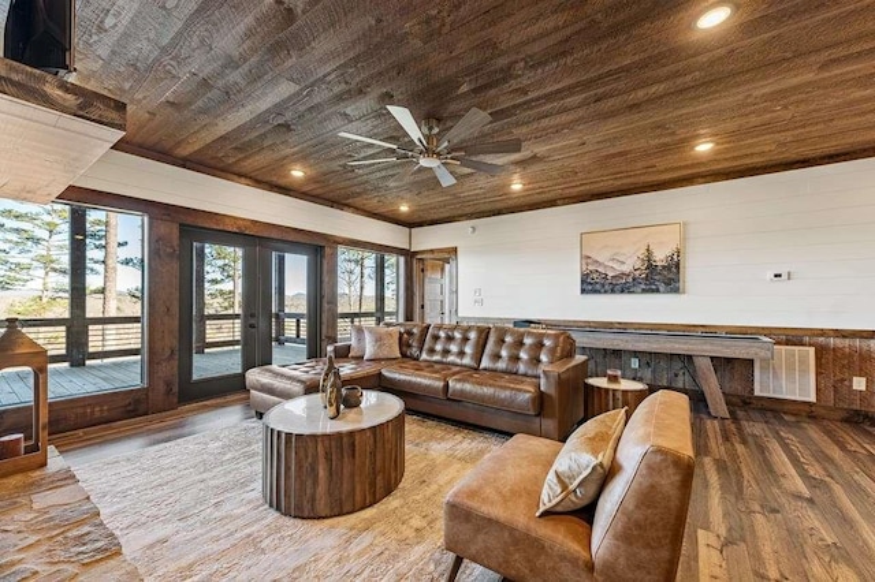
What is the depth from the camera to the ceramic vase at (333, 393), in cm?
246.5
